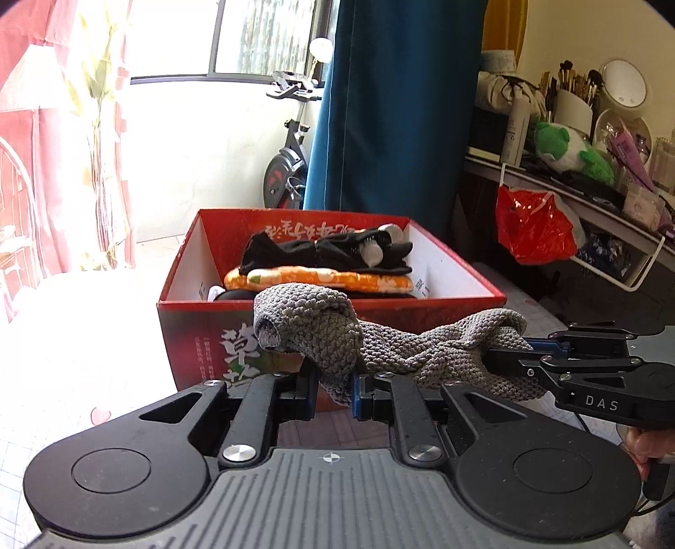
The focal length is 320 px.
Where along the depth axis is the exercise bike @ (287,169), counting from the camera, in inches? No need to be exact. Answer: That's 65 inches.
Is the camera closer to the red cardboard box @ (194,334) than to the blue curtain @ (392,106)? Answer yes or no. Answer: yes
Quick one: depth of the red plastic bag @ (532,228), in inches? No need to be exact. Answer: Roughly 18 inches from the viewpoint.
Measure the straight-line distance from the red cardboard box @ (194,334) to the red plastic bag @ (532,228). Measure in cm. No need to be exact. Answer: Around 51 centimetres, point to point.
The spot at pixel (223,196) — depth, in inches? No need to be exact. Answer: Somewhere near 77 inches.
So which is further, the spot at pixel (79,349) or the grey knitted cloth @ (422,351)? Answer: the spot at pixel (79,349)
